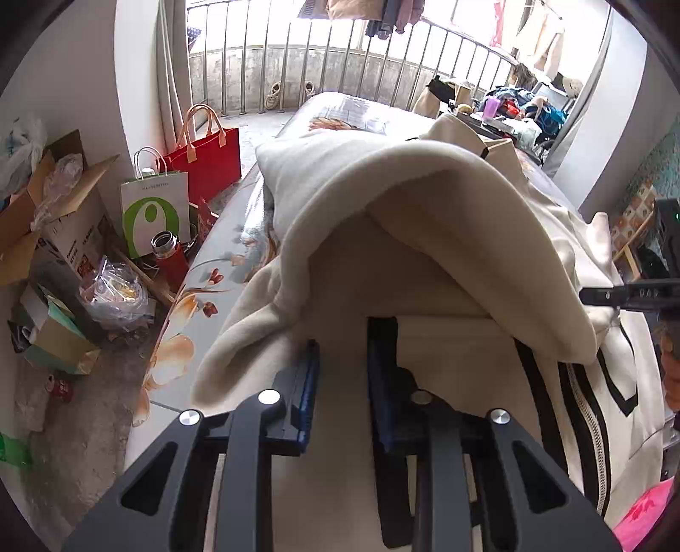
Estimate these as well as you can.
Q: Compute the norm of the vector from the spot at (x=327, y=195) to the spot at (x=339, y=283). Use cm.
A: around 5.9 cm
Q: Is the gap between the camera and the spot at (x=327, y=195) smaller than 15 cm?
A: yes
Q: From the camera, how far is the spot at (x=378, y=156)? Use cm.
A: around 7.2 cm
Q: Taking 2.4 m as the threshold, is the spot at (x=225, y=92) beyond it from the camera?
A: no
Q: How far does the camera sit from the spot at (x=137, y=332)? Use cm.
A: around 55.1 cm
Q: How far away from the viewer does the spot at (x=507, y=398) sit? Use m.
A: around 0.121 m
